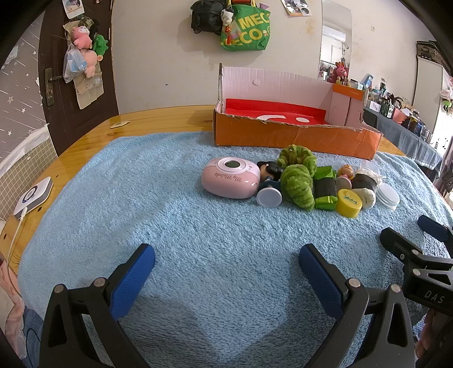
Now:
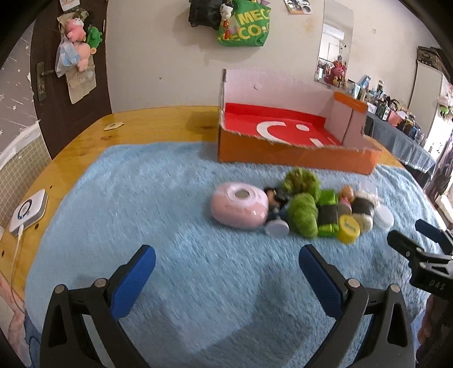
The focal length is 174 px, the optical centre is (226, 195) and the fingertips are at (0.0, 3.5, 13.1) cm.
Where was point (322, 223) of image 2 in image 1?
[318, 195]
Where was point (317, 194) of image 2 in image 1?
[313, 168]
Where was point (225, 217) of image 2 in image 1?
[215, 187]
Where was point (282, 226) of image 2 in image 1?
[273, 193]
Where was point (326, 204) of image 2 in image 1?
[322, 178]
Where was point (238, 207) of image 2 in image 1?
[227, 175]
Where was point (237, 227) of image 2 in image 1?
[228, 197]
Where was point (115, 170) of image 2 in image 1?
[117, 157]
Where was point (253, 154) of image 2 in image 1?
[249, 137]
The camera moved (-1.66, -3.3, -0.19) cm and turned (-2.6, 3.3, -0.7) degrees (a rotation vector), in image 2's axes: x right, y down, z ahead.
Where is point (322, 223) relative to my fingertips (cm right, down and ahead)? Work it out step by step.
Same point in image 1: (318, 195)
Lens distortion: too large to triangulate
Estimated depth ~ 15.0 cm
Right of the camera ~ 9.3 cm
Down from the camera ~ 2.7 cm
From the fingertips = (right, down, depth) - fingertips = (9.3, 2.7, 15.0) - (0.0, 3.5, 13.1) = (9.3, -0.8, 1.9) cm
Between the fingers? no
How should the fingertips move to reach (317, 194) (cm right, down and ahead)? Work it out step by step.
Same point in image 1: (313, 168)
Lens distortion: too large to triangulate
Estimated depth ~ 16.7 cm
Right of the camera ~ 9.6 cm
Down from the camera ~ -0.2 cm
From the fingertips = (right, down, depth) - fingertips = (9.6, -0.2, 16.7) - (0.0, 3.5, 13.1) = (9.6, -3.7, 3.6) cm
Between the fingers? no
